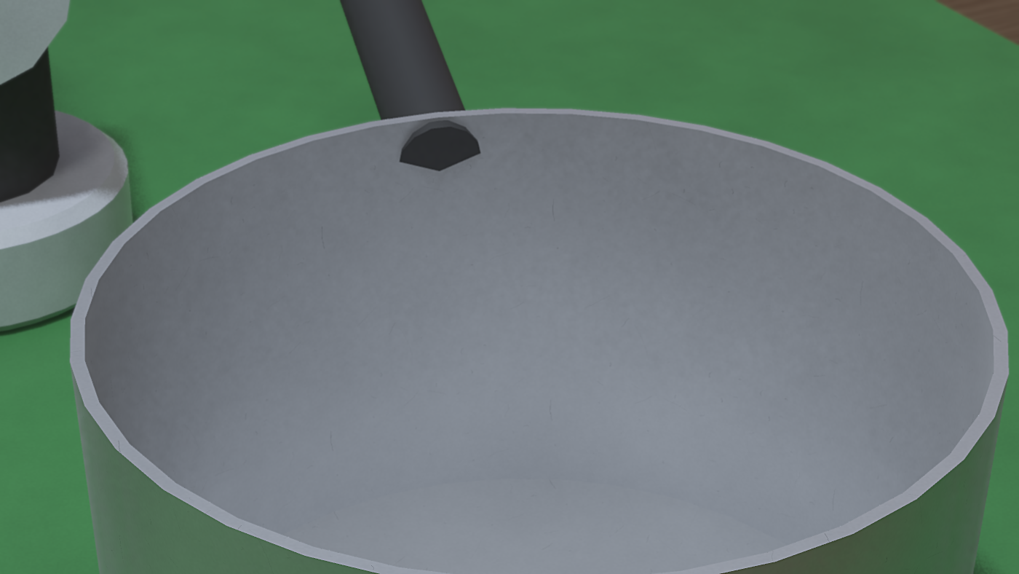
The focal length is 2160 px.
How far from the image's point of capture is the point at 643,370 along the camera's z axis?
0.580m

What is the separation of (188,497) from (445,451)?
0.197 m

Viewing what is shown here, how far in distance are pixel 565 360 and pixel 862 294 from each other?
94 millimetres

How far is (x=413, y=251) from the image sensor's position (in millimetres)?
563

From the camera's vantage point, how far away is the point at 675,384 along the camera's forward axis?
0.578 meters

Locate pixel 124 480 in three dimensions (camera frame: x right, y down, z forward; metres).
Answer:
(-0.075, 0.037, 0.418)

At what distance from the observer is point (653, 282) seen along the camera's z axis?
1.859 ft

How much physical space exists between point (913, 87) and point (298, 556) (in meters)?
0.511

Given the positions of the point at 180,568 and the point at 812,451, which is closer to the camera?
the point at 180,568

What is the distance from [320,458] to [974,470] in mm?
207

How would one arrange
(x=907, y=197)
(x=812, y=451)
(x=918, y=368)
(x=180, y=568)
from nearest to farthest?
(x=180, y=568) < (x=918, y=368) < (x=812, y=451) < (x=907, y=197)

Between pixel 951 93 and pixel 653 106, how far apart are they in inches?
4.63

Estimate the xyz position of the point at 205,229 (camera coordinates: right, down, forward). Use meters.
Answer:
(-0.073, -0.014, 0.519)

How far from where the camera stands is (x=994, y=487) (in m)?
0.608

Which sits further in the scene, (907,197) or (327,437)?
(907,197)

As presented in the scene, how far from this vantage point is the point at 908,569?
41.4 cm

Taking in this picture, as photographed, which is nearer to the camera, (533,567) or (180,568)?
(180,568)

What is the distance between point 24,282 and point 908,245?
29.3cm

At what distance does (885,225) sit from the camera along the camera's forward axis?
51.2 centimetres

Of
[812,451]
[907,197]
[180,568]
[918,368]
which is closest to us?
[180,568]

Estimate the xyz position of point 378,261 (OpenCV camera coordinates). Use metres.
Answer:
(-0.034, -0.007, 0.561)

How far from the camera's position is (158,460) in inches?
20.51

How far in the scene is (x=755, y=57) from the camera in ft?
2.846
